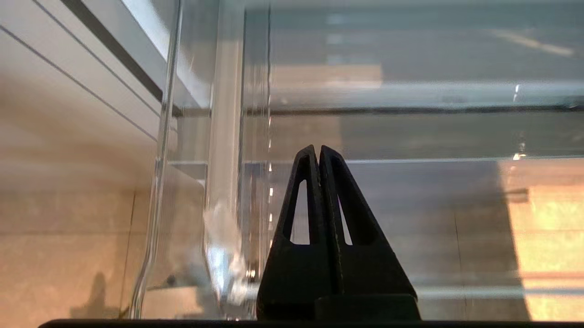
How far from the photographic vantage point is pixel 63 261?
108.7 cm

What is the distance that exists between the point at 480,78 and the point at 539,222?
3.557 ft

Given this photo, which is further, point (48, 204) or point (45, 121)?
point (48, 204)

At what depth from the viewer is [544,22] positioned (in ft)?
1.074

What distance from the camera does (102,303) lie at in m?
1.052

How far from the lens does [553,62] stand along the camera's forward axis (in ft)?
1.092

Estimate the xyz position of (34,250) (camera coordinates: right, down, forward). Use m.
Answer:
(-0.954, 0.332, 1.097)

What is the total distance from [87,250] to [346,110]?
117.6 cm

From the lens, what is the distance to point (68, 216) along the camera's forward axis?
112.5 cm

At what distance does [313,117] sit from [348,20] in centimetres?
11.1

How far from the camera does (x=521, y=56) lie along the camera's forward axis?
0.333 m

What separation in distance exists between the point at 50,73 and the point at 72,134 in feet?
0.662

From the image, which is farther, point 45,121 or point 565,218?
point 565,218

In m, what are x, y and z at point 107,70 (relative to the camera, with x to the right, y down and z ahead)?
(-0.197, -0.097, 0.317)

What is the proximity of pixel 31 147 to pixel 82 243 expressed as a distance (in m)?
0.728

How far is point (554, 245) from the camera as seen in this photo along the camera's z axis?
107.8cm

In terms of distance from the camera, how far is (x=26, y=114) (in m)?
0.398

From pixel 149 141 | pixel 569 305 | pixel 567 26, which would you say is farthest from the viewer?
pixel 569 305

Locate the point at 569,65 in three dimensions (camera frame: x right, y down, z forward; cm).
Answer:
(30.7, -10.6, 33.2)

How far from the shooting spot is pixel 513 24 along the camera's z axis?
0.328 metres

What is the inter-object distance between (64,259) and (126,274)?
0.789ft

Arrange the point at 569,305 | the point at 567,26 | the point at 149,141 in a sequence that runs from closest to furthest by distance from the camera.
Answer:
the point at 567,26 → the point at 149,141 → the point at 569,305
